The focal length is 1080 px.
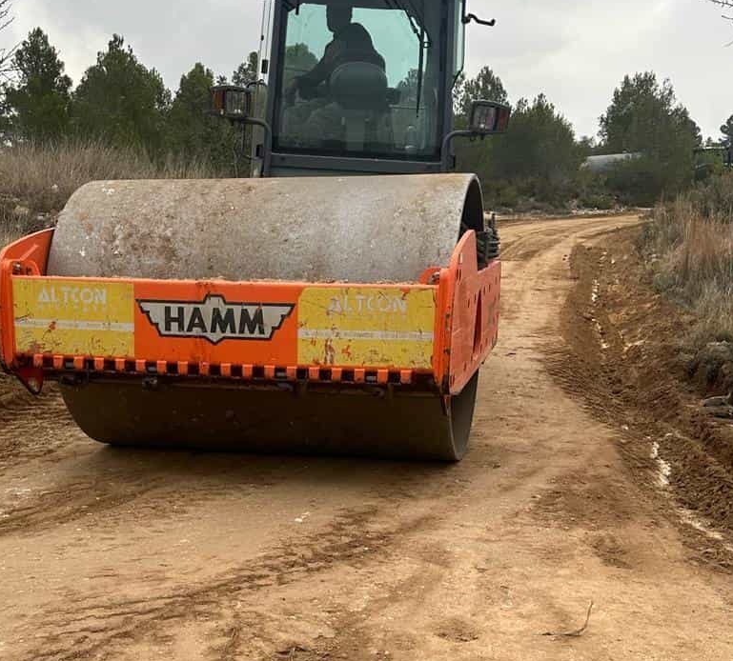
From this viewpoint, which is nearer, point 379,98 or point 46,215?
point 379,98

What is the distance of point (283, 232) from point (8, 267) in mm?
1426

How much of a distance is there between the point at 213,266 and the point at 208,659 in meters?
2.71

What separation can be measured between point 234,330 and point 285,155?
2515mm

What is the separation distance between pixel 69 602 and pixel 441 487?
2.43 m

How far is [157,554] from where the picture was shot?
4.41m

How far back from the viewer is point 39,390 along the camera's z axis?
559cm

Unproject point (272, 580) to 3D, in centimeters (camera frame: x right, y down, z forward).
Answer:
(-36, 96, 412)

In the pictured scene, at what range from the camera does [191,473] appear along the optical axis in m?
5.75

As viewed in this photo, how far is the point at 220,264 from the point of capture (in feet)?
18.6

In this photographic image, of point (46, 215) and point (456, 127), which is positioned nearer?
point (456, 127)

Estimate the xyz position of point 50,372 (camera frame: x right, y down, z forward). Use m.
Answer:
(-1.60, 0.22, 5.40)

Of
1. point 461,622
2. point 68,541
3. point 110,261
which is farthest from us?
point 110,261

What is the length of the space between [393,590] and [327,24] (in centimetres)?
465

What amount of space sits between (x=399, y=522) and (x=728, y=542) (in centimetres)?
162

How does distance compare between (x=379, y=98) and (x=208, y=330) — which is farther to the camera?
(x=379, y=98)

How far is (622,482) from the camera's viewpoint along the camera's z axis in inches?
248

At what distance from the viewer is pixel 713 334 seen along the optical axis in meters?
9.62

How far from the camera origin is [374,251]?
5.54 m

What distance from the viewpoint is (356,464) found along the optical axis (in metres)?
6.05

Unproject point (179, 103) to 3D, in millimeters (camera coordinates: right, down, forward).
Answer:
(-4933, -6007, 28154)

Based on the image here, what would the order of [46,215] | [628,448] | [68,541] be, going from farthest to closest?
[46,215] > [628,448] > [68,541]

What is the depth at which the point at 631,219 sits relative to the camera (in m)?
31.1
